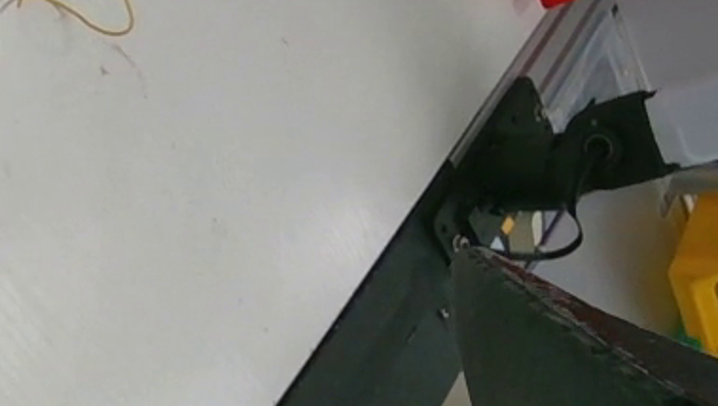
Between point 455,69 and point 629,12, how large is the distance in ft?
1.102

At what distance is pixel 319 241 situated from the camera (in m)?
0.559

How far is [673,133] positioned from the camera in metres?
0.595

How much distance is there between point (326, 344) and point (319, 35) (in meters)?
0.211

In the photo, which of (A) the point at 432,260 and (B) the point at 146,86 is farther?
(A) the point at 432,260

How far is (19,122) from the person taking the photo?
391mm

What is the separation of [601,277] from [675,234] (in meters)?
0.193

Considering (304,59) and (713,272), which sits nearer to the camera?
(304,59)

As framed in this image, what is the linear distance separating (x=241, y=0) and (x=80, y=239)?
188 mm

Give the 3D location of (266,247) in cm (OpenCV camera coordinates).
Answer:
(-6.1, 2.8, 52.1)

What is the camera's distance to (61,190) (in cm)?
40.9

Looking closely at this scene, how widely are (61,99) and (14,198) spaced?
2.30 inches

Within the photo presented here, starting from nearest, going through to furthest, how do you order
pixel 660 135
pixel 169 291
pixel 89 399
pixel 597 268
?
pixel 89 399
pixel 169 291
pixel 660 135
pixel 597 268

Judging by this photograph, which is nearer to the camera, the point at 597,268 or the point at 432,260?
the point at 432,260

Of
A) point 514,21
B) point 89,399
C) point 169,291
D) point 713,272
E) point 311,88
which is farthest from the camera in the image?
point 713,272

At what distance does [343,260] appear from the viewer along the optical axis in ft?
1.899

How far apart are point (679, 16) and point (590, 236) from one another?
25.5cm

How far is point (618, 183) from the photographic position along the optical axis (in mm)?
639

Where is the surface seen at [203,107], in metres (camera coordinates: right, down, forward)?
(-0.094, -0.058, 0.484)

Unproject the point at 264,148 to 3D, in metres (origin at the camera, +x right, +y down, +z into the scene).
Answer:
(-0.062, -0.035, 0.522)

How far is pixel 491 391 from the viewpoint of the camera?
0.436 feet

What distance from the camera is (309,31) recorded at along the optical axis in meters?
0.555

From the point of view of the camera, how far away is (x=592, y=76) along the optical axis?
874 millimetres
